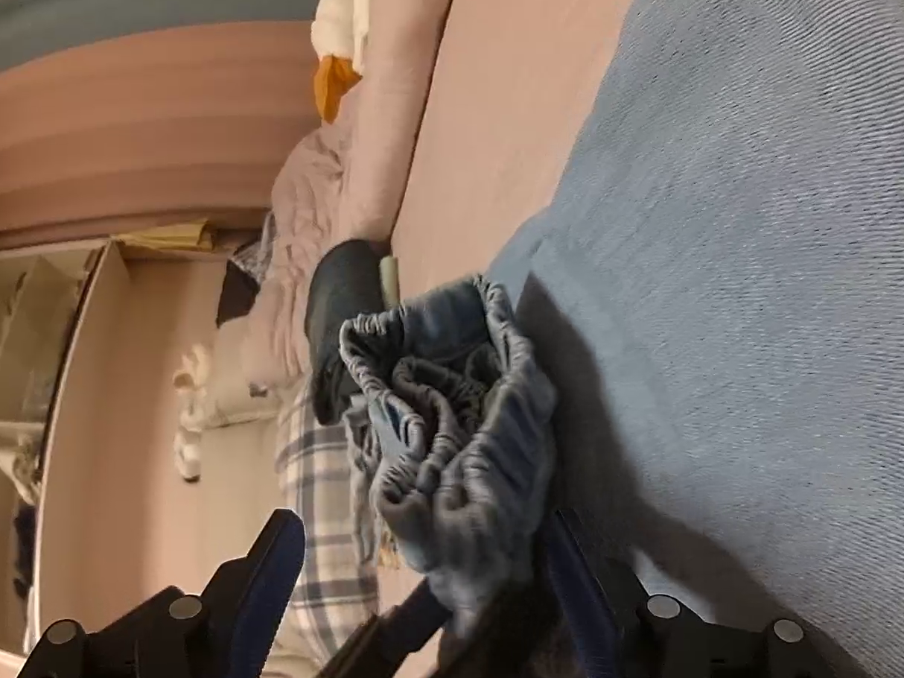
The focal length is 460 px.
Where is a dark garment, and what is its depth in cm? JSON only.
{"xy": [344, 289], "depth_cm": 59.2}
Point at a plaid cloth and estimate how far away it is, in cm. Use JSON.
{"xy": [336, 595], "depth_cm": 71.1}
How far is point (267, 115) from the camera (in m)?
1.193
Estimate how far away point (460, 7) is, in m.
0.310
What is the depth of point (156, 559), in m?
1.234
